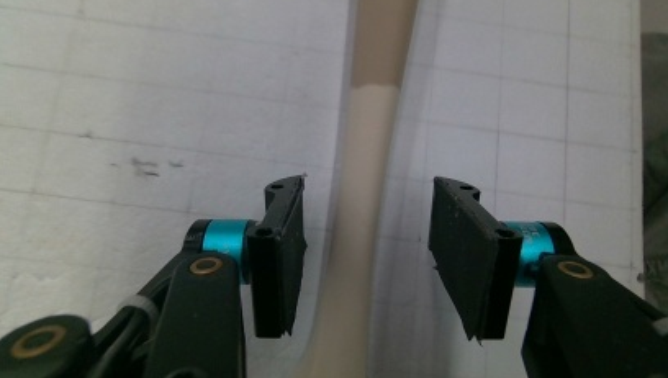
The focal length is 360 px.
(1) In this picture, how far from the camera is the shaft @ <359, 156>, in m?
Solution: 0.100 m.
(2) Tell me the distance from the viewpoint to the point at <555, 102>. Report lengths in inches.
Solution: 4.8 in.
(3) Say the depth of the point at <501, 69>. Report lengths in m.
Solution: 0.122 m.
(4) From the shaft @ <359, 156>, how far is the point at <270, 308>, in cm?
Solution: 4.8 cm.
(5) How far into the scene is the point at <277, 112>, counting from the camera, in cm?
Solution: 11.6 cm.
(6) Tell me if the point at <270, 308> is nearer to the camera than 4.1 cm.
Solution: Nope.
